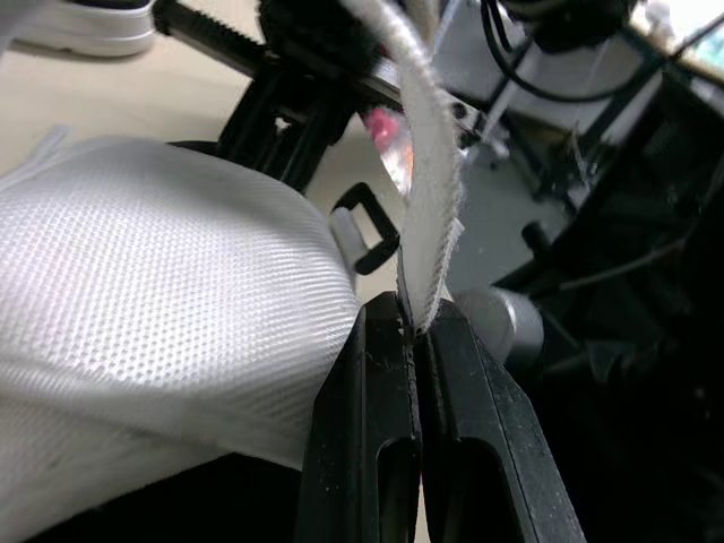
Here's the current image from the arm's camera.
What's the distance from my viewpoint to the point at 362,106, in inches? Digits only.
6.1

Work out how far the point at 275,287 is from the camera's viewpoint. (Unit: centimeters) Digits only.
9.2

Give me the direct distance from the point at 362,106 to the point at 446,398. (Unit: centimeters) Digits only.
12.0

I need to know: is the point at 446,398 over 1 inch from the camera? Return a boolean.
True

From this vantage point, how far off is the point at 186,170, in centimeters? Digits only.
11.2

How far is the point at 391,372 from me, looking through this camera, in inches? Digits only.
2.6

